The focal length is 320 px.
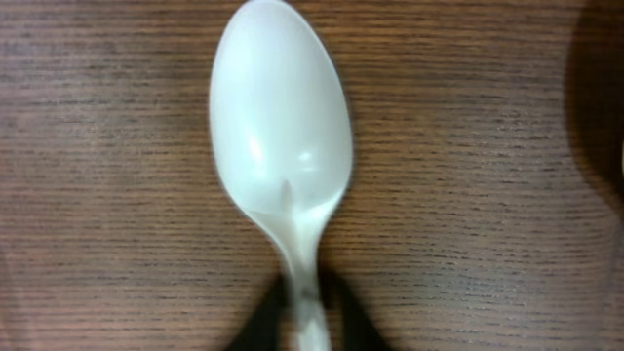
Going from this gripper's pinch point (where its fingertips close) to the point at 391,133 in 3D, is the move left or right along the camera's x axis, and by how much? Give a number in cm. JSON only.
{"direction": "right", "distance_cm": 2.3}

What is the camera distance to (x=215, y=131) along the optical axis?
0.277 ft

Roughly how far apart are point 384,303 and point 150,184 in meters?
0.079

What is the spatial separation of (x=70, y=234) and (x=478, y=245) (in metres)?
0.123

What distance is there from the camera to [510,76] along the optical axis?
0.085 metres

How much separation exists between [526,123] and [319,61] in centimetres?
6.0

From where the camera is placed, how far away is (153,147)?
8.9cm

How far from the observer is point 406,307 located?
0.324 ft

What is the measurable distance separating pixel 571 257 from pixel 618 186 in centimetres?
2.4

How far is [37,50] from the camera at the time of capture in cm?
8.4

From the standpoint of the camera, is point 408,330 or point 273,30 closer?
point 273,30

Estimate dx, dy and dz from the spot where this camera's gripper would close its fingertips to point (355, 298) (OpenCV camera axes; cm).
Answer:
(1.5, 0.4, 0.4)

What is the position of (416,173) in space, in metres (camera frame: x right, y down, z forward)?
(0.031, 0.000, 0.090)

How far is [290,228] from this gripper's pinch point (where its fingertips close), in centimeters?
2.1

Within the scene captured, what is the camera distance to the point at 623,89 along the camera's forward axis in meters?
0.085

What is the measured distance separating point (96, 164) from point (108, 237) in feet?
0.073

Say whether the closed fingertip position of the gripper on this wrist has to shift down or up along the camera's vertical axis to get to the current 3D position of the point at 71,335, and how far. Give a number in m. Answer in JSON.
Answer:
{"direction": "down", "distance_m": 0.018}

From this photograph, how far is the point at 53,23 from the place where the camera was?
8.3cm

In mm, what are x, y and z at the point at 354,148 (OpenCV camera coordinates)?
(13, -7, 89)

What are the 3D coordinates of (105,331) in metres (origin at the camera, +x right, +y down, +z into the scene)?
(-0.066, 0.051, 0.101)

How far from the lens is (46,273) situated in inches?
3.82

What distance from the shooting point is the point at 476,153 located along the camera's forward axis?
3.51 inches

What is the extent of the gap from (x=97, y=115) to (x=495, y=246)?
12.2cm
